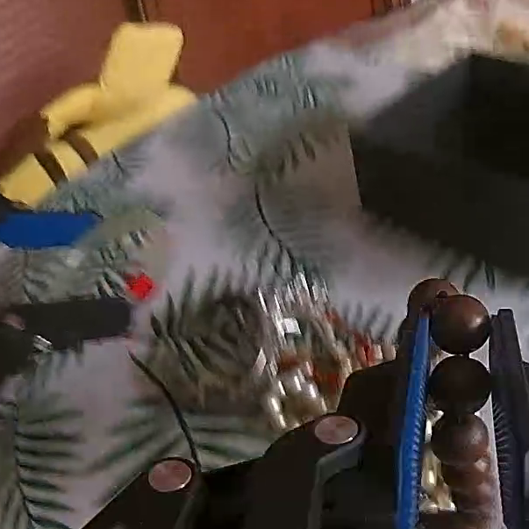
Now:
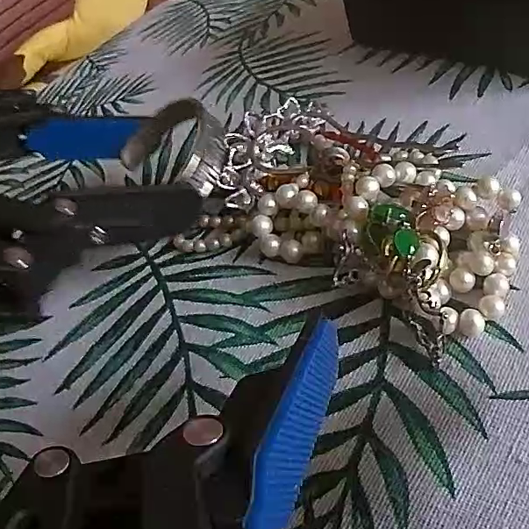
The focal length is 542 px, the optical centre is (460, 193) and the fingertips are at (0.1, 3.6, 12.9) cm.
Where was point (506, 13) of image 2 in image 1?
[494, 223]
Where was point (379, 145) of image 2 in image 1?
[373, 339]
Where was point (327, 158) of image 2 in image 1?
[329, 352]
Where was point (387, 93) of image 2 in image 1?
[385, 275]
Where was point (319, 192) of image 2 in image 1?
[320, 380]
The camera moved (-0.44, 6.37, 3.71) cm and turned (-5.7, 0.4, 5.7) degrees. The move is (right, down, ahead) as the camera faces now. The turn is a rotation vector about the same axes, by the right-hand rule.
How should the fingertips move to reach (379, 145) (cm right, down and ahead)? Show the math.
Match in image 1: (373, 339)
Lens distortion: small
Without the rotation = (373, 339) rotated by (5.7, -0.4, -5.7) degrees = (383, 291)
Shift in y = 291 - 145 = 146 px
Pixels from centre = 291 - 193 = 98 px
Depth = (focal length * move down - pixels from centre * move ahead) / shift = (542 * 6.37 - 98 * 3.71) / 146 = (3452.54 - 363.58) / 146 = 3088.96 / 146 = 21.2 cm
Right of the camera = (x - centre x) * depth / focal length = (379 - 460) * 21.2 / 542 = -3.2 cm
Down from the camera = (y - centre y) * depth / focal length = (145 - 193) * 21.2 / 542 = -1.9 cm
From the fingertips = (right, down, depth) - fingertips = (-3.2, -1.9, 21.2) - (0.1, 3.6, 12.9) = (-3.3, -5.5, 8.3) cm
If I closed now, would that point be between the fingertips? no
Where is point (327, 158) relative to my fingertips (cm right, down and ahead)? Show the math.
Match in image 1: (329, 352)
Lens distortion: small
Without the rotation = (329, 352) rotated by (5.7, -0.4, -5.7) degrees = (342, 307)
Shift in y = 307 - 158 = 149 px
Pixels from centre = 307 - 193 = 114 px
Depth = (focal length * move down - pixels from centre * move ahead) / shift = (542 * 6.37 - 114 * 3.71) / 149 = (3452.54 - 422.94) / 149 = 3029.6 / 149 = 20.3 cm
Right of the camera = (x - centre x) * depth / focal length = (327 - 460) * 20.3 / 542 = -5.0 cm
Down from the camera = (y - centre y) * depth / focal length = (158 - 193) * 20.3 / 542 = -1.3 cm
From the fingertips = (right, down, depth) - fingertips = (-5.0, -1.3, 20.3) - (0.1, 3.6, 12.9) = (-5.1, -4.9, 7.4) cm
If I closed now, would that point be between the fingertips? no
